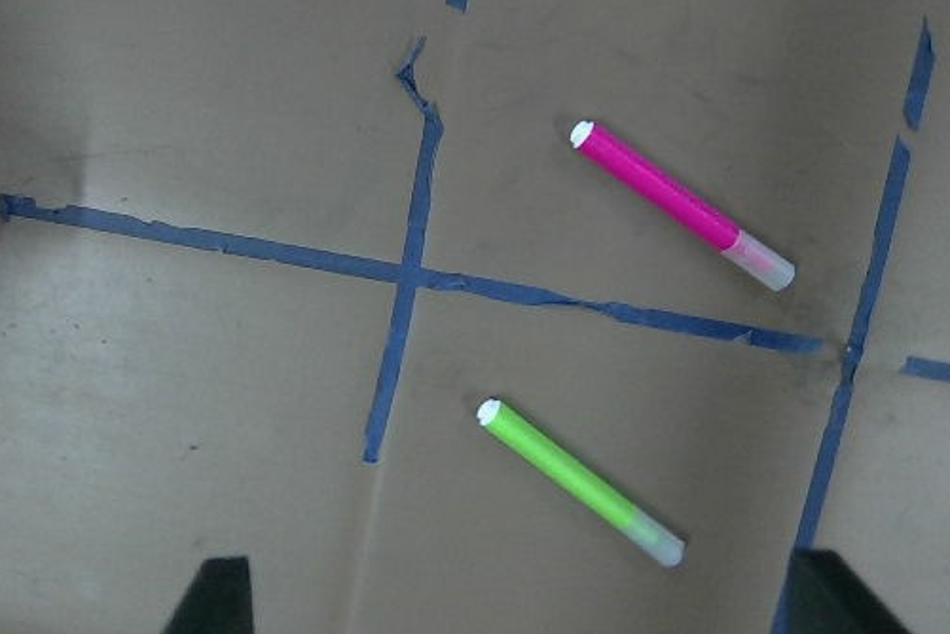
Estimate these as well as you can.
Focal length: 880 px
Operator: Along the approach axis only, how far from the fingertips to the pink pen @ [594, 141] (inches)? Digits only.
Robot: 11.1
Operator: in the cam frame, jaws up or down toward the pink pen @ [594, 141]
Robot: up
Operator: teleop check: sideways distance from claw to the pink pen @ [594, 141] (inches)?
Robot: right: 2.3
